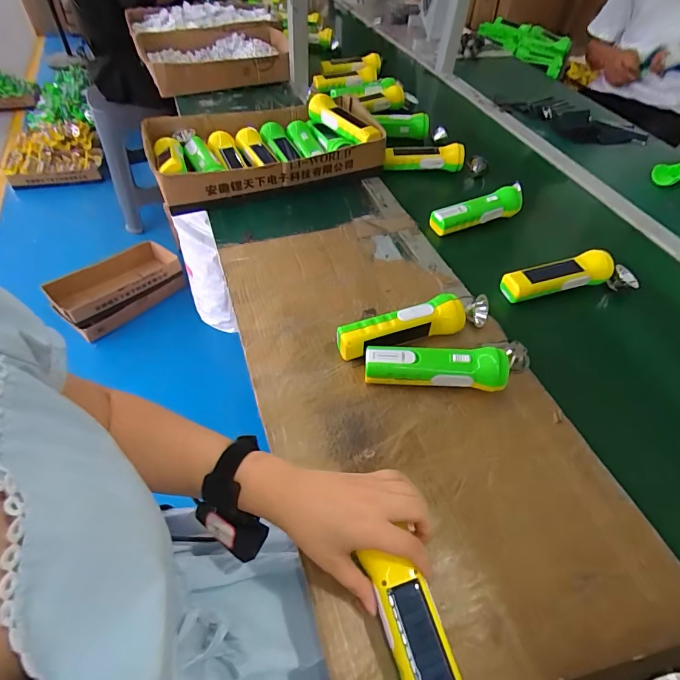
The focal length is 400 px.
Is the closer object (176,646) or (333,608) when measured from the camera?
(176,646)

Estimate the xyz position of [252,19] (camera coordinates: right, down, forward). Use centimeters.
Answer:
(-24.4, -89.7, 112.7)

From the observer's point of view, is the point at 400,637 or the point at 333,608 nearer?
the point at 400,637

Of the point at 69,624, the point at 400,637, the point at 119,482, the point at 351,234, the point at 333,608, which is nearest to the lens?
the point at 69,624

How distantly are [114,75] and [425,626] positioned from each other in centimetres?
173.3

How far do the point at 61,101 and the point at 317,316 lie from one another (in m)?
2.49

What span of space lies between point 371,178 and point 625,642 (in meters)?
0.74

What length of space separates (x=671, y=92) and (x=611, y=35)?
0.47m

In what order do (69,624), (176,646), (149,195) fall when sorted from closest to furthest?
(69,624)
(176,646)
(149,195)

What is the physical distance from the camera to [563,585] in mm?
371

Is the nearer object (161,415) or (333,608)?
(333,608)

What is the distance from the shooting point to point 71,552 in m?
0.19

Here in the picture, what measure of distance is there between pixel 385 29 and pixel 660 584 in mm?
1720

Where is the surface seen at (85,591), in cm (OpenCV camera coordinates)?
(-12.1, 12.0, 19.2)

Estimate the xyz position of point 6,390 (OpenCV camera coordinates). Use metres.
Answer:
(-0.173, 0.026, 0.209)

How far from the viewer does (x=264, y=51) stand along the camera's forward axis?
1053 millimetres

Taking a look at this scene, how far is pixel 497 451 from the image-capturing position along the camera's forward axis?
1.445ft

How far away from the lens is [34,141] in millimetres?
1939

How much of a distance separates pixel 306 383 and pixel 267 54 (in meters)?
0.99

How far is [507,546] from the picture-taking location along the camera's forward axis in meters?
0.39

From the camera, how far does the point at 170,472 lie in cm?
37.5

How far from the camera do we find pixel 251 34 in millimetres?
1115

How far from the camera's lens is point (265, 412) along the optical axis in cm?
46.6
